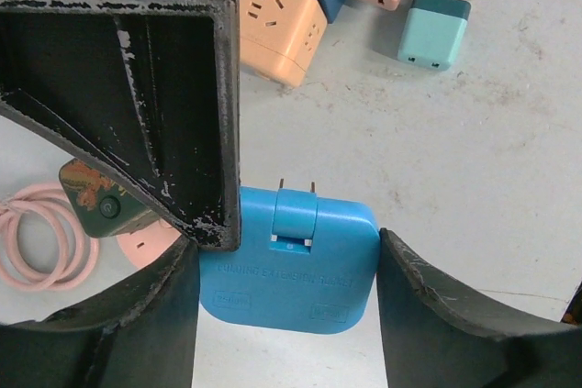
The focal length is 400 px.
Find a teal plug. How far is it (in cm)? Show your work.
Location: (437, 17)
Edge pixels: (406, 23), (462, 38)
Apparent span = √((462 - 406)² + (38 - 23)²) = 58 px
Real span ≈ 4.0 cm
Distance from the camera = focal length · real span / apparent span = 400 · 4.0 / 58 = 27.6 cm
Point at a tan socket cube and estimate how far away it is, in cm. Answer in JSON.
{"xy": [283, 22], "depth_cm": 25.8}
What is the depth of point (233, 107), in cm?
10.1
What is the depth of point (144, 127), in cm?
10.5
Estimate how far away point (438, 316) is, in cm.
7.3
